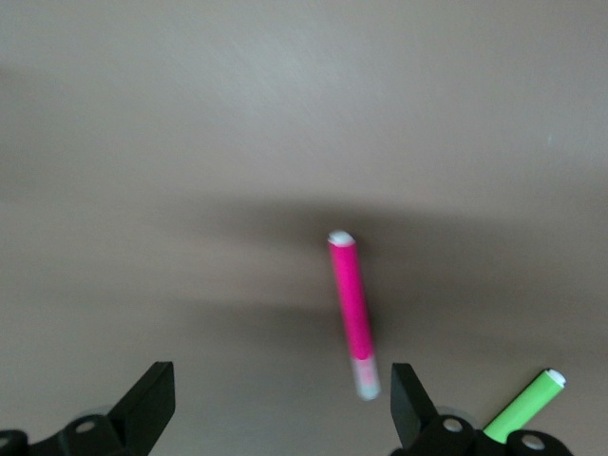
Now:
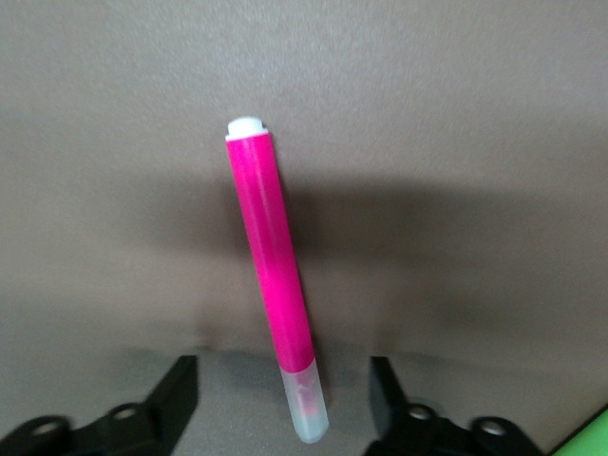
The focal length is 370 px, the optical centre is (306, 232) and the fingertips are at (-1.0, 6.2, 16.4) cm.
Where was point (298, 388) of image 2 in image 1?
[362, 369]
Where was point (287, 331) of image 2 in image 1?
[357, 340]
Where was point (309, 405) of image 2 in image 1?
[369, 379]
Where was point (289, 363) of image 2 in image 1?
[357, 355]
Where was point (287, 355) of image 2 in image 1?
[356, 351]
